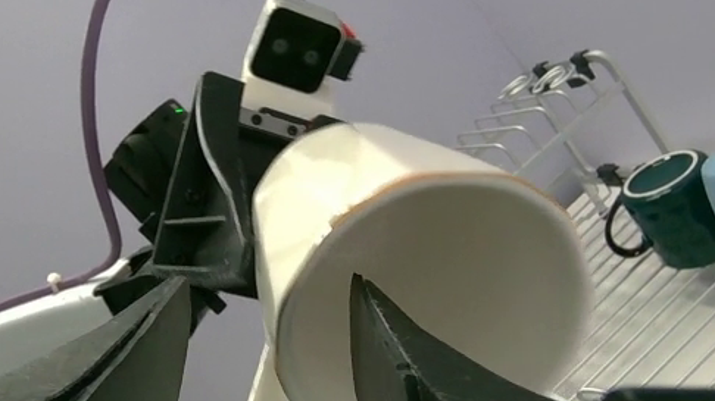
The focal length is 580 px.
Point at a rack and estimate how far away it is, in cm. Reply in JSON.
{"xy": [667, 326], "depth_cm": 57.4}
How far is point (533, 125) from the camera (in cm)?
91.0
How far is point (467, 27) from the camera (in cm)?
89.3
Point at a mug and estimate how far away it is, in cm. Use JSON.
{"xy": [664, 197], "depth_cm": 52.5}
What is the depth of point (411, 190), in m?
0.15
